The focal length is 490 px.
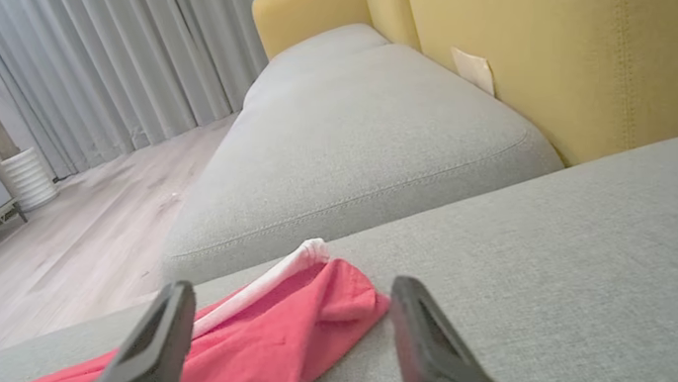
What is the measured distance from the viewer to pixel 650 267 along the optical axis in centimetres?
27.4

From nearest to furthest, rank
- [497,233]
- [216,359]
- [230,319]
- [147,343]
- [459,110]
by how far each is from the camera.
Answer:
[147,343] → [216,359] → [230,319] → [497,233] → [459,110]

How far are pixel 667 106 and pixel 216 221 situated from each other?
1.727ft

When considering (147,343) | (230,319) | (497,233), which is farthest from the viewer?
(497,233)

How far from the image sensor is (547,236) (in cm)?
33.1

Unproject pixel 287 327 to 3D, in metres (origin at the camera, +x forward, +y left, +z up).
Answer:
(0.248, 0.027, -0.071)

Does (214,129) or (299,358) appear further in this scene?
(214,129)

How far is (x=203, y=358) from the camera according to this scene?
226 millimetres

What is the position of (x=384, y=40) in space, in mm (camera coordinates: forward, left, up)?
(1857, -158, 534)

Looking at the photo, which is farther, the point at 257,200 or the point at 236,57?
the point at 236,57

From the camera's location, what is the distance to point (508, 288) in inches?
11.40

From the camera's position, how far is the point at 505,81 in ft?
2.666

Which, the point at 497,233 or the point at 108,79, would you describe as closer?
the point at 497,233

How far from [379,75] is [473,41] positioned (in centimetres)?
21.6

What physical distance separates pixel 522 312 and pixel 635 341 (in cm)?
5.3

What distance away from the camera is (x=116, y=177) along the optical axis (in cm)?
307.1

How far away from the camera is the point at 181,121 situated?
378.1 centimetres

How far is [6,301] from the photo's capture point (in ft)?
5.557

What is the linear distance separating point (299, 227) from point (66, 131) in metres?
3.805

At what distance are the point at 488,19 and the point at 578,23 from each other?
29.3 cm

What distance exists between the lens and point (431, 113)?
745 mm

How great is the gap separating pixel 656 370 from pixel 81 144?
4227 millimetres

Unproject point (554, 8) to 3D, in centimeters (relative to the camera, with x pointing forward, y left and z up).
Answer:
(58.8, -23.5, 19.8)
